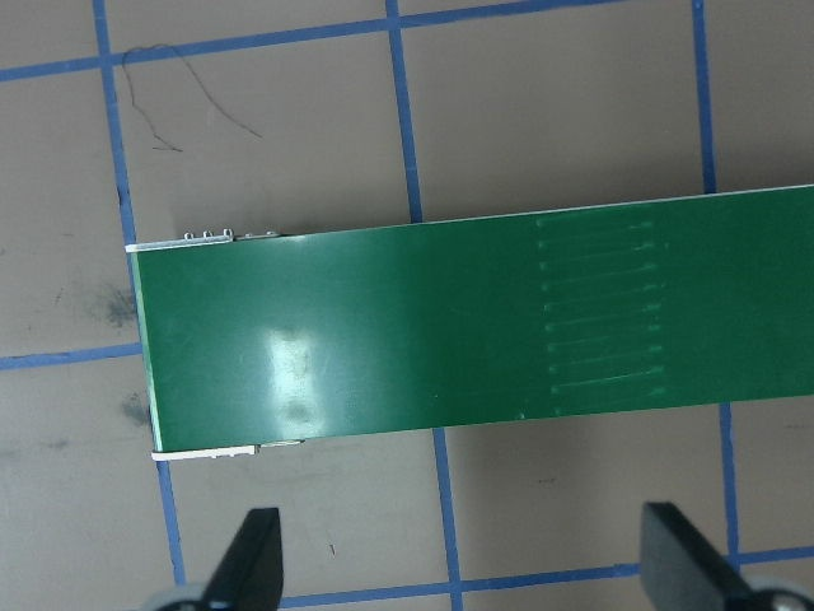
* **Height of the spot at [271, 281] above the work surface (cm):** 6
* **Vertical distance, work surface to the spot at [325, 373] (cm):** 6
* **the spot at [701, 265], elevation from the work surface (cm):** 6
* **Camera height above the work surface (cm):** 50
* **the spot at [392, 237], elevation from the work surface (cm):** 6
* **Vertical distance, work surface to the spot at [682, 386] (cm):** 7
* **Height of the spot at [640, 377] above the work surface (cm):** 6
